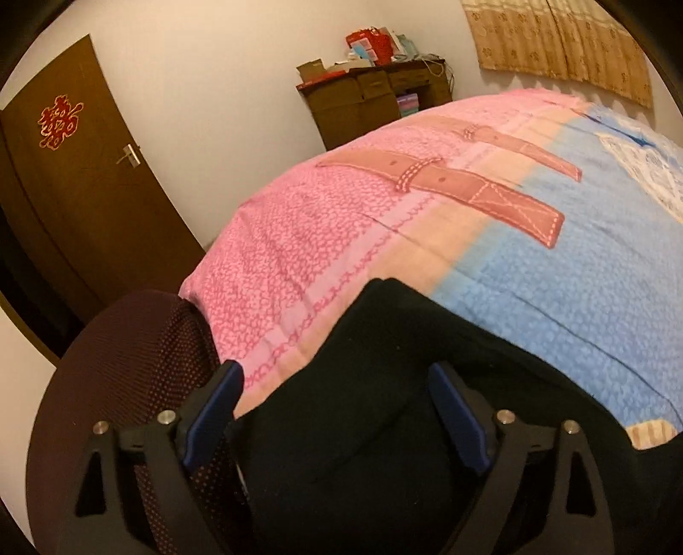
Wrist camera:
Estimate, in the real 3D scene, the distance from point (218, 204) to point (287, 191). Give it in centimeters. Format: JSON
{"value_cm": 161.0}
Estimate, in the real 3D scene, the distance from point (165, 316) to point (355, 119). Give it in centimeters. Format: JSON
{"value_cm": 165.6}
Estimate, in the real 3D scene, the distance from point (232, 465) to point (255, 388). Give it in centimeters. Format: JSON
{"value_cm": 5.1}
